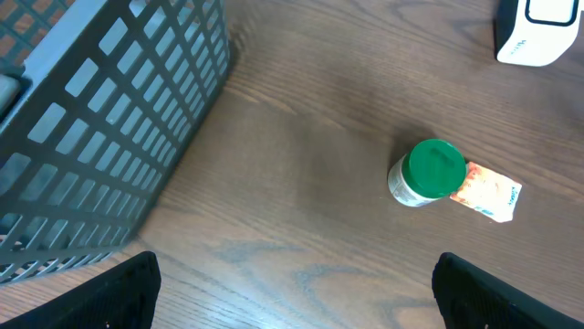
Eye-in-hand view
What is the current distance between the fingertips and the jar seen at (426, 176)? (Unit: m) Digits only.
0.279

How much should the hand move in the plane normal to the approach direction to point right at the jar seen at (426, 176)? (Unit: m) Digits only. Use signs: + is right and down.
[0.148, 0.085]

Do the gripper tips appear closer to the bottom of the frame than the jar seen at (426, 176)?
yes

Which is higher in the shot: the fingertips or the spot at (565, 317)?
the fingertips

